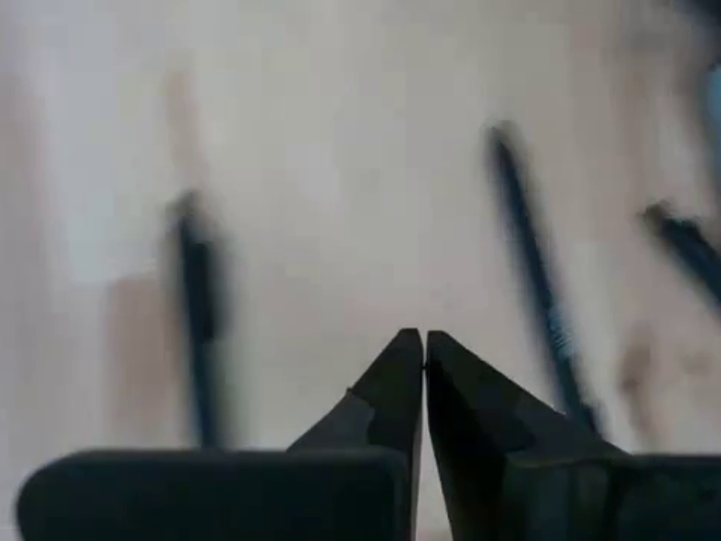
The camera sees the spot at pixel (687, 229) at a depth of 0.175 m.
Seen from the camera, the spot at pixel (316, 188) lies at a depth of 0.157 m.
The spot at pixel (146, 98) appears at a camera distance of 0.149 m.
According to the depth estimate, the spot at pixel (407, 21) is 0.162 m from the camera.
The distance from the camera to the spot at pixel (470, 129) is 0.166 m.
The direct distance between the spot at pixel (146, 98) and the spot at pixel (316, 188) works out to 0.057 m.
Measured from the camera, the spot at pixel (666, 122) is 0.178 m away.
